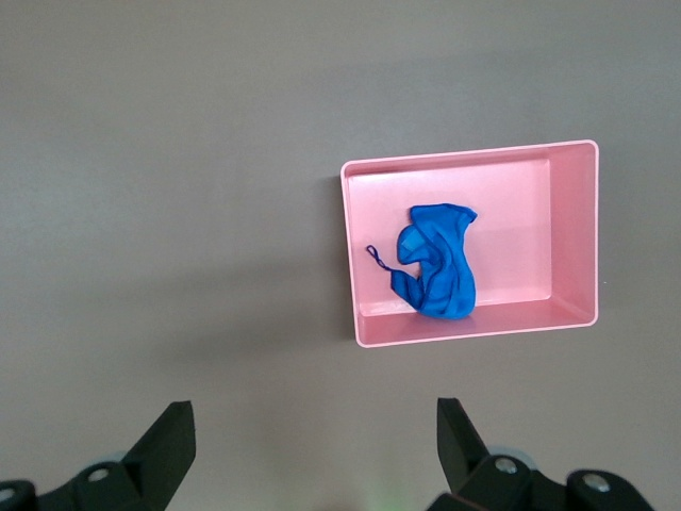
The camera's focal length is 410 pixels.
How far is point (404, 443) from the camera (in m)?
0.677
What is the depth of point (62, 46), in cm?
57.6
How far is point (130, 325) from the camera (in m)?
0.643
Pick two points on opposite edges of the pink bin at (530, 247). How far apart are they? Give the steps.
True span ≈ 33.5 cm
Opposite edges: (349, 255), (597, 232)
Span in pixels = √((597 - 349)² + (255 - 232)²) = 249 px
